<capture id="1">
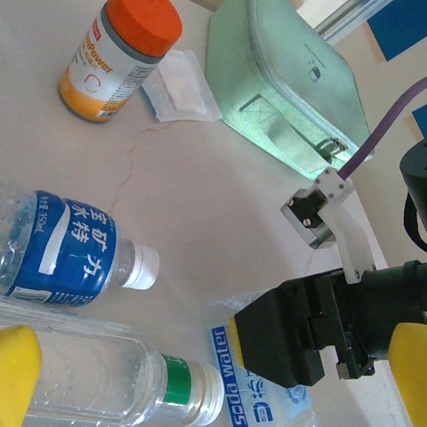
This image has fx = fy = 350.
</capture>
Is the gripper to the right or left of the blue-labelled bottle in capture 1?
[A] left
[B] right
[B] right
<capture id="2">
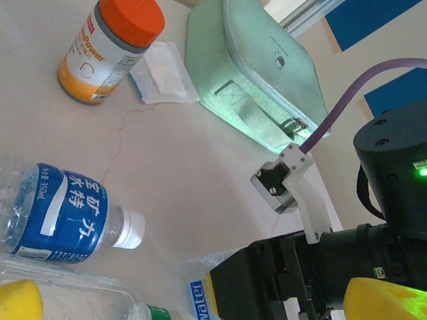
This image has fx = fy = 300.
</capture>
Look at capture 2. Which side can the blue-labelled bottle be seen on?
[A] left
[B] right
[A] left
